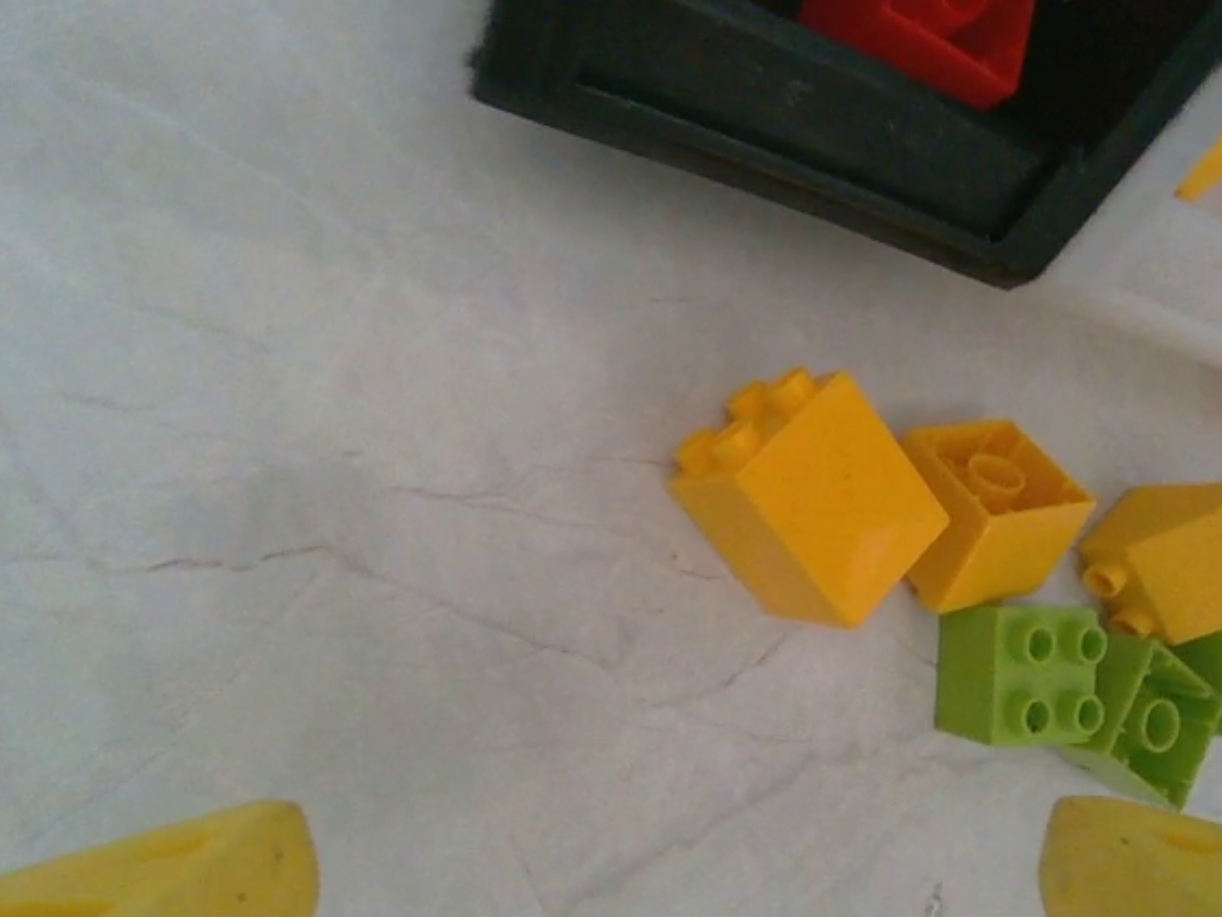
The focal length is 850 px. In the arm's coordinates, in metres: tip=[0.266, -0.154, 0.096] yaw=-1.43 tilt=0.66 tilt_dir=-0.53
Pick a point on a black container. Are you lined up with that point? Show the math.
Black container: at (718, 87)
Going straight down, the gripper lands at: (498, 724)
Offset right in the picture ≈ 0.027 m
Offset up in the picture ≈ 0.110 m
Picture right, in the arm's axes = (cos(yaw), sin(yaw)) = (cos(-1.43), sin(-1.43)) = (0.140, -0.990)
Picture up, in the arm's axes = (-sin(yaw), cos(yaw)) = (0.990, 0.140)
Move = offset right * picture right + offset up * picture up = 0.027 * (0.140, -0.990) + 0.110 * (0.990, 0.140) = (0.113, -0.011) m
Target = tip + move = (0.266, -0.154) + (0.113, -0.011) = (0.379, -0.165) m
Distance to move = sqrt(0.113^2 + (-0.011)^2) = 0.114 m
Lined up (within 0.02 m)? 0.114 >= 0.02, so no
